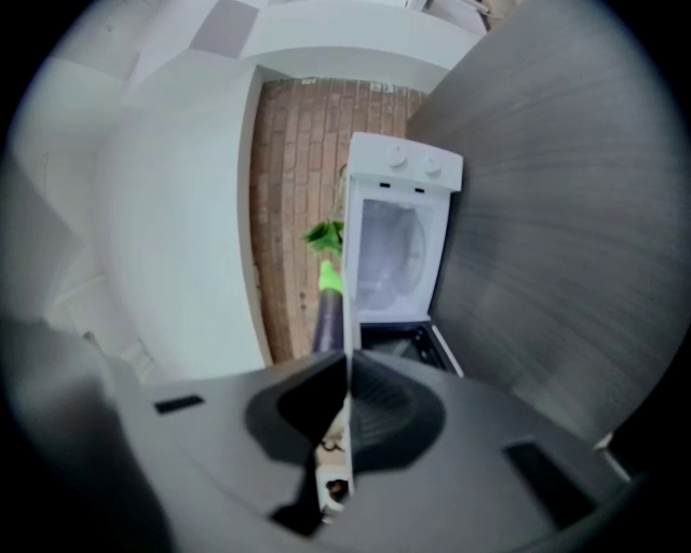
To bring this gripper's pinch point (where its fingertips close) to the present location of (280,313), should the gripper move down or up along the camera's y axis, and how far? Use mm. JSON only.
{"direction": "down", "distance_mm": 161}

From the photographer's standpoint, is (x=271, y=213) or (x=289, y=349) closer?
(x=271, y=213)

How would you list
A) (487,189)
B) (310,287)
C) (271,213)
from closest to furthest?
(487,189) → (271,213) → (310,287)

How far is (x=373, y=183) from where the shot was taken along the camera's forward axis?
0.984 ft

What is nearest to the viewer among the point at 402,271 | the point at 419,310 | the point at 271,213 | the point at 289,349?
the point at 419,310

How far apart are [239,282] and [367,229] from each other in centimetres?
57.6

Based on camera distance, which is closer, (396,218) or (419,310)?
(419,310)

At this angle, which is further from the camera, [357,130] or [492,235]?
[357,130]

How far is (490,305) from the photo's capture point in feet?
0.741

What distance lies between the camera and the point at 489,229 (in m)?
0.231

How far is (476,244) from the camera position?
263mm

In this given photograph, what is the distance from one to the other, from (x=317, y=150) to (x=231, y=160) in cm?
34.4

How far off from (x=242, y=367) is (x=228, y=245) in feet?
2.439

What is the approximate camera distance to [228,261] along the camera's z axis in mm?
588

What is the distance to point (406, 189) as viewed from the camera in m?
0.309

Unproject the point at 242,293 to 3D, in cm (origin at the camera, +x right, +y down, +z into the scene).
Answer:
(-46.5, 8.4, 63.8)

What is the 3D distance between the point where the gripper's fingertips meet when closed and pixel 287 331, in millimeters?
874

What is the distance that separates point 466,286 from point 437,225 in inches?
5.98

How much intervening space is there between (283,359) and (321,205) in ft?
3.086

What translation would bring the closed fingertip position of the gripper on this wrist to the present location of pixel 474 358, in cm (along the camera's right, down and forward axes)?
(24.7, 10.7, 13.7)

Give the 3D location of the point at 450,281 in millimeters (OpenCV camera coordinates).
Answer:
(237, 17, 340)

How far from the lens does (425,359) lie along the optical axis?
32.0cm

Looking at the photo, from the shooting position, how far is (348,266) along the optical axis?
35.6 centimetres

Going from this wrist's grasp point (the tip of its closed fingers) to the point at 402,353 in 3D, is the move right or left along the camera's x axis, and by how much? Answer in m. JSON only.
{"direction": "right", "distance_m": 0.127}

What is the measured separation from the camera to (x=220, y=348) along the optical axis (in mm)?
754

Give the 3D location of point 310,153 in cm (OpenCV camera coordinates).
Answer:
(-15.9, -50.1, 57.9)

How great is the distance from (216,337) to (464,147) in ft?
4.150
